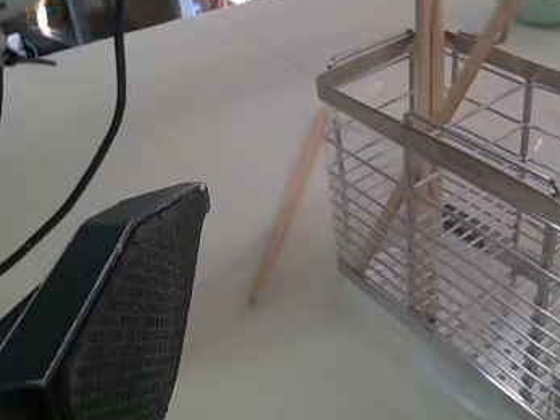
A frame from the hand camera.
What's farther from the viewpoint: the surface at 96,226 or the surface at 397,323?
The surface at 397,323 is further.
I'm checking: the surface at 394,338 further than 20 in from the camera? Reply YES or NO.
NO
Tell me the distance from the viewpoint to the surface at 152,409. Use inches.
The depth is 3.2 in.
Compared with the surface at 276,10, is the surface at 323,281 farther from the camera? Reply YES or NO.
NO
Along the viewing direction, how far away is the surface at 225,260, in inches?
The depth is 16.6 in.
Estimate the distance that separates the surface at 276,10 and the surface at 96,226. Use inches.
That's roughly 28.8 in.
